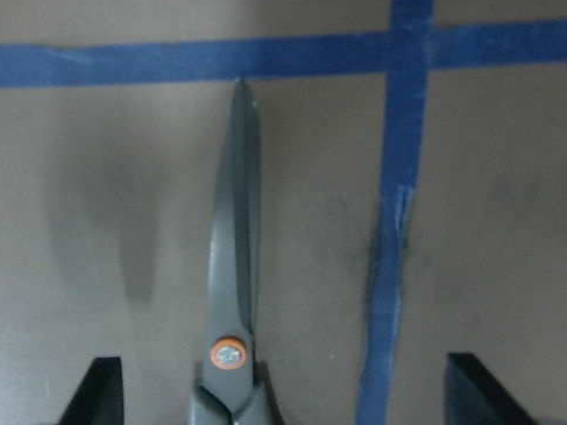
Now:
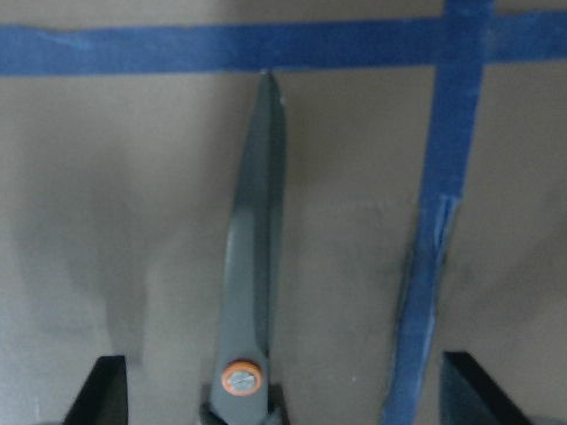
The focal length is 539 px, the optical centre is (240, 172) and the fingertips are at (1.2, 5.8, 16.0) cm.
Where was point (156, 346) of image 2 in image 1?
[153, 326]
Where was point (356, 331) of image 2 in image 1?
[331, 311]
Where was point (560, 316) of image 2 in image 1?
[514, 296]
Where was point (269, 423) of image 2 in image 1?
[255, 396]
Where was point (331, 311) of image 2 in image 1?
[307, 292]
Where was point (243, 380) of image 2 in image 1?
[229, 355]
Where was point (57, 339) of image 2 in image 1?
[65, 321]
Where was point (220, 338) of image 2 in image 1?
[208, 317]
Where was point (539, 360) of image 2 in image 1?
[499, 338]
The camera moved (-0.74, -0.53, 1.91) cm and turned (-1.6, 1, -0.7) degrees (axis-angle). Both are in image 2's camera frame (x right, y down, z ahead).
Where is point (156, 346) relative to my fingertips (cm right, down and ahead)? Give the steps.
Match in image 1: (153, 326)
Lens distortion: small
With the camera's turn undone = (153, 326) rotated by (1.6, -1, 0.7) degrees = (142, 309)
Shift in y = 309 - 346 = -37 px
Pixels from centre = 309 - 172 = 137 px
Depth = (focal length * move down - pixels from centre * move ahead) / shift = (539 * (-0.53) - 137 * 1.91) / (-37) = (-285.67 - 261.67) / (-37) = -547.34 / (-37) = 14.8 cm
Right of the camera = (x - centre x) * depth / focal length = (156 - 240) * 14.8 / 539 = -2.3 cm
Down from the camera = (y - centre y) * depth / focal length = (346 - 172) * 14.8 / 539 = 4.8 cm
From the fingertips = (right, down, depth) - fingertips = (-2.3, 4.8, 14.8) - (1.2, 5.8, 16.0) = (-3.5, -1.0, -1.2) cm
Between the fingers? maybe
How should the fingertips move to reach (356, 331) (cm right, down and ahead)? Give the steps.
Match in image 1: (331, 311)
Lens distortion: small
With the camera's turn undone = (331, 311) rotated by (1.6, -1, 0.7) degrees = (319, 296)
Shift in x = 319 - 356 = -37 px
Pixels from centre = 319 - 240 = 79 px
Depth = (focal length * move right - pixels from centre * move ahead) / shift = (539 * (-0.74) - 79 * 1.91) / (-37) = (-398.86 - 150.89) / (-37) = -549.75 / (-37) = 14.9 cm
Right of the camera = (x - centre x) * depth / focal length = (356 - 240) * 14.9 / 539 = 3.2 cm
Down from the camera = (y - centre y) * depth / focal length = (331 - 172) * 14.9 / 539 = 4.4 cm
From the fingertips = (right, down, depth) - fingertips = (3.2, 4.4, 14.9) - (1.2, 5.8, 16.0) = (2.0, -1.4, -1.1) cm
Between the fingers? maybe
